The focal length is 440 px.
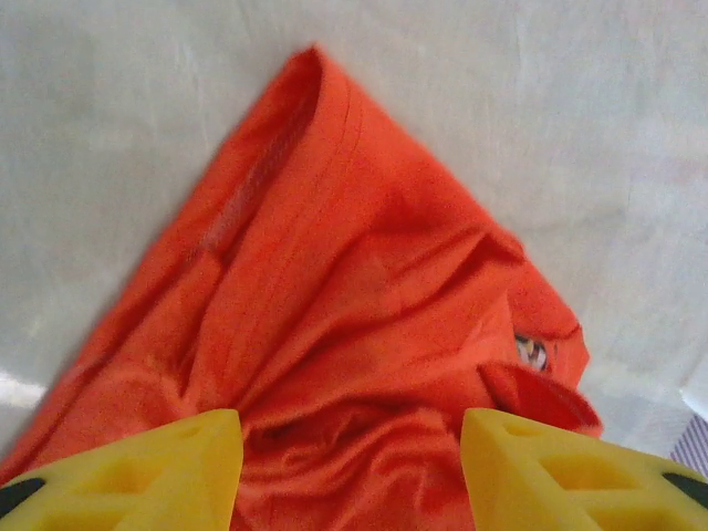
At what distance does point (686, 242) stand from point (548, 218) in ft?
0.790

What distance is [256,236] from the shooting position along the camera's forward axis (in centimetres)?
14.2

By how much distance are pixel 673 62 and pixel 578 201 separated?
0.358 feet

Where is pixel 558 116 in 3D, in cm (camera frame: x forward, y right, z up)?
(22.5, 11.0, 7.9)

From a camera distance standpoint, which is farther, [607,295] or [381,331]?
[607,295]

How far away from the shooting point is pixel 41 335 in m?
0.125

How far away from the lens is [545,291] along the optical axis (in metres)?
0.251

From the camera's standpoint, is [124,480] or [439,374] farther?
[439,374]

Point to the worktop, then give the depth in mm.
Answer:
[575, 133], 239 mm

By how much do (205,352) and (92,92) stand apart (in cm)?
8.2

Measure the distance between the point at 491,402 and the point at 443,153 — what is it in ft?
0.421

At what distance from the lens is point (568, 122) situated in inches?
9.12

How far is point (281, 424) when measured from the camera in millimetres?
159

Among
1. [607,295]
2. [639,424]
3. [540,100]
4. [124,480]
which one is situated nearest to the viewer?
[124,480]

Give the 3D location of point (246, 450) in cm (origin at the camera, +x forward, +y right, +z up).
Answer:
(15.2, -3.6, -6.5)

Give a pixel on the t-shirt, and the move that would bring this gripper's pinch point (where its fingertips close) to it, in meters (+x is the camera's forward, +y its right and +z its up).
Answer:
[354,309], offset (0.060, 0.002, 0.020)

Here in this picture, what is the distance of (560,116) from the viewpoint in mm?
226

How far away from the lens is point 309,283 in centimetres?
15.3

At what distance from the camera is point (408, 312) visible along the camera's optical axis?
0.157 m
